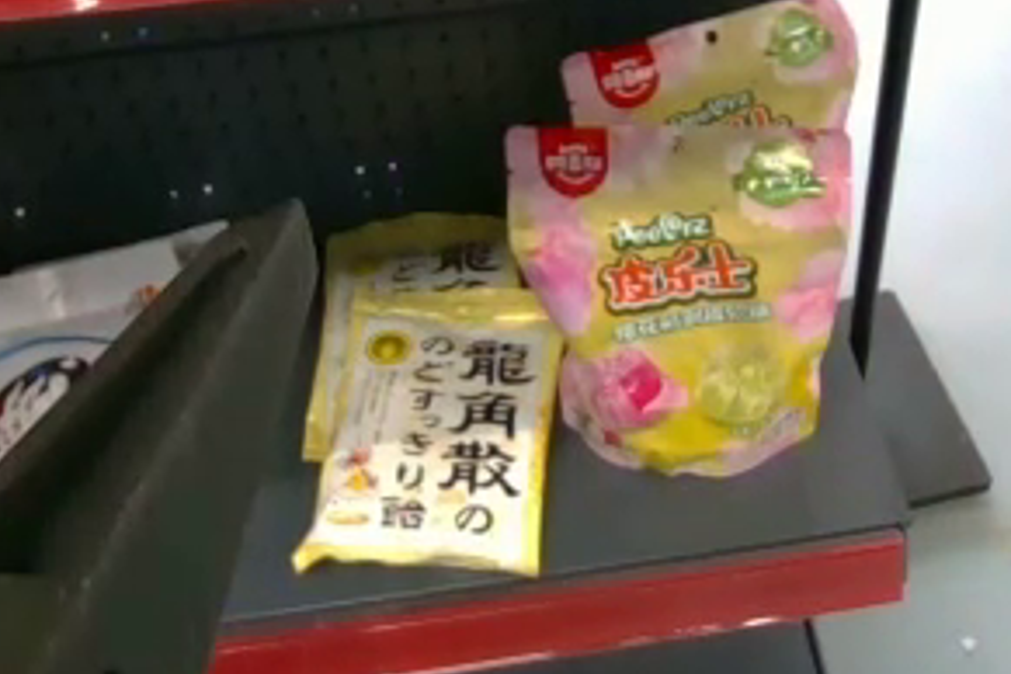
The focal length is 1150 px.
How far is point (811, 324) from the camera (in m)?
0.609
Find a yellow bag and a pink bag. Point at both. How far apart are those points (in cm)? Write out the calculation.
Yellow bag: at (429, 439), depth ≈ 65.2 cm
Pink bag: at (679, 300), depth ≈ 59.5 cm
Offset in the image plane ≈ 16.2 cm
Depth offset = 65.2 - 59.5 = 5.7 cm
Total distance = sqrt(offset in the image plane^2 + depth offset^2) = sqrt(16.2^2 + 5.7^2) = 17.2 cm
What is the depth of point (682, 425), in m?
0.634
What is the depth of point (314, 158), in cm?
75.8
